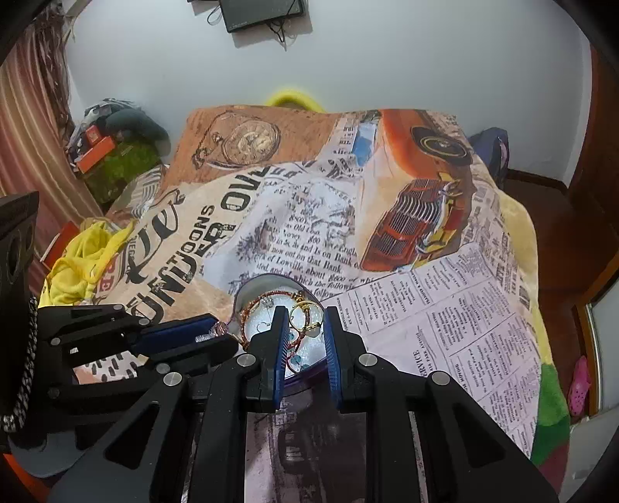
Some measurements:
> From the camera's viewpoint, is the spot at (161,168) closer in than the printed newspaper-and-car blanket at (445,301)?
Nope
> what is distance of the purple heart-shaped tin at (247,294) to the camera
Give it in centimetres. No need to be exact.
The purple heart-shaped tin at (247,294) sits about 20 centimetres away.
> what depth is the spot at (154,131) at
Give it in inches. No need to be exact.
Estimated at 47 inches.
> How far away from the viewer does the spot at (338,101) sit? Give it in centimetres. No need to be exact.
It's roughly 106 centimetres from the lens.
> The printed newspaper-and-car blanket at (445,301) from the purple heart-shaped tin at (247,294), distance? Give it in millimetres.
Estimated: 168 millimetres.
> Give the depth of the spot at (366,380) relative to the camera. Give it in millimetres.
The spot at (366,380) sits about 72 millimetres away.
